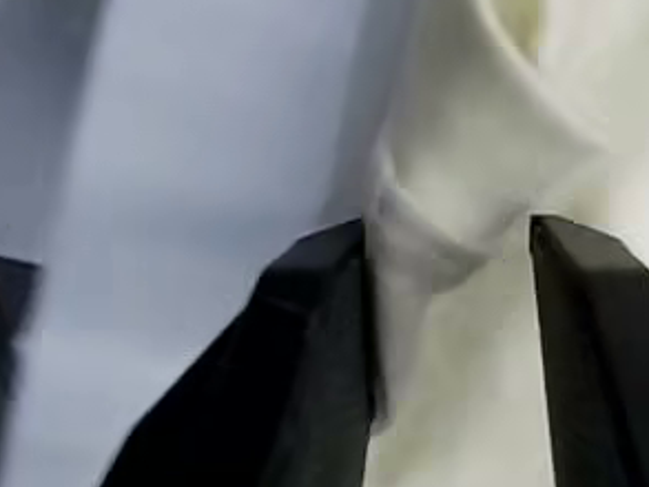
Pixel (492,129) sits 8.3 centimeters from the camera.
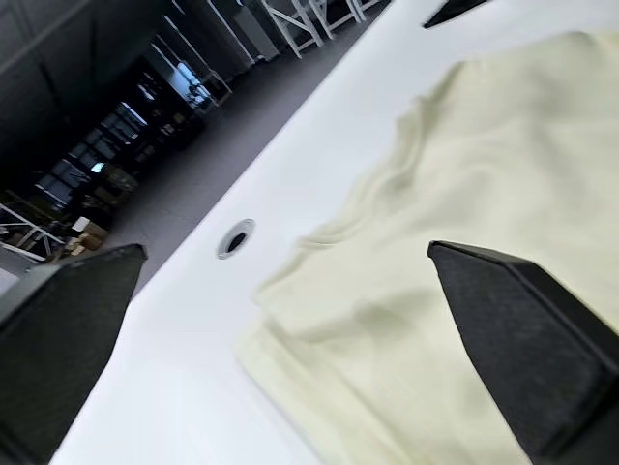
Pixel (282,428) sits 18.0 centimeters from the camera.
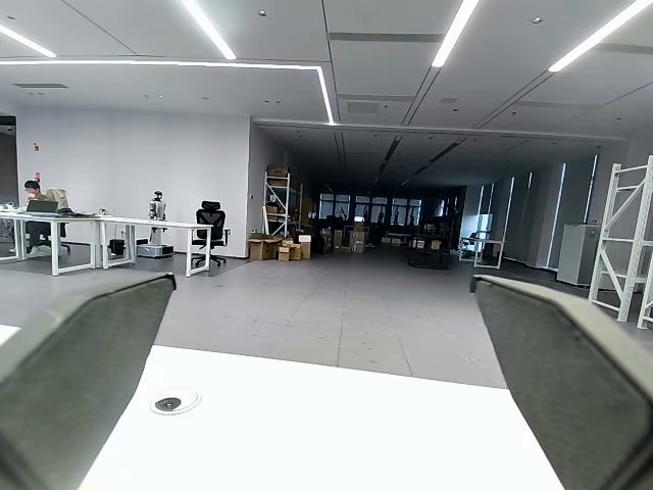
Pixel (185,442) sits 32.0 centimeters from the camera.
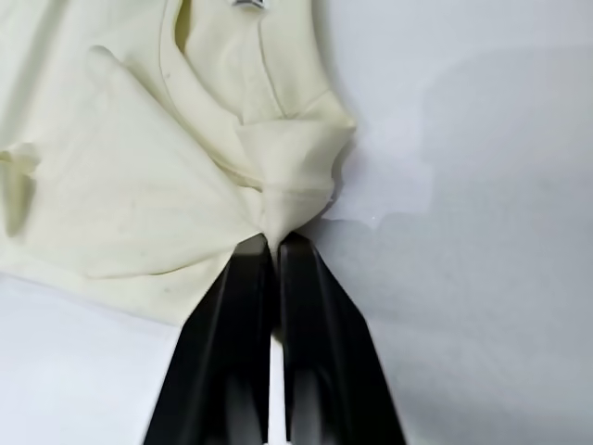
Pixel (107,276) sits 13.6 centimeters from the camera.
